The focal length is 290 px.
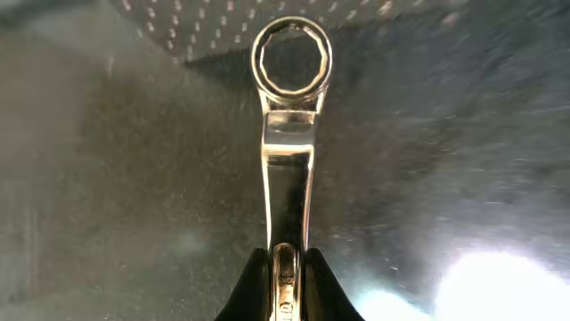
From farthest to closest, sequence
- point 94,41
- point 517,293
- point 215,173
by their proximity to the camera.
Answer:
point 94,41 > point 215,173 > point 517,293

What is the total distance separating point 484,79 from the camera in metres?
0.21

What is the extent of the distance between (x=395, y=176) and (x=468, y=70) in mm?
94

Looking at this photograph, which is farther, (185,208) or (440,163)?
(185,208)

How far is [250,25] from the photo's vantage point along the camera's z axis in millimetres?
250

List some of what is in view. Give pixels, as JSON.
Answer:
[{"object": "wrench", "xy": [287, 178]}]

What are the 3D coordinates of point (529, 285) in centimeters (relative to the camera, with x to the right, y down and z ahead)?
(16.3, 8.1, 18.6)

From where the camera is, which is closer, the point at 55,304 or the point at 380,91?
the point at 380,91

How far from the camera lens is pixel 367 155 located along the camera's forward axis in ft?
0.74

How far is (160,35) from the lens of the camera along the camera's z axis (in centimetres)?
26.1

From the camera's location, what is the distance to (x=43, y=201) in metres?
0.33

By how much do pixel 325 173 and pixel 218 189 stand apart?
9.8 cm

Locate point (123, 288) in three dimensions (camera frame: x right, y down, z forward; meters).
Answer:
(-0.153, 0.125, 0.283)

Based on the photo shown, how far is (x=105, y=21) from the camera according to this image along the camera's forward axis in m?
0.33

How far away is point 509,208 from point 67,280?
41.0cm

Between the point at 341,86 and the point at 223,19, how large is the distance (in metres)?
0.11

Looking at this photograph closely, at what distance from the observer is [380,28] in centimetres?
23.3

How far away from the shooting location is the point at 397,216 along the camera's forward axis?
21.5 centimetres
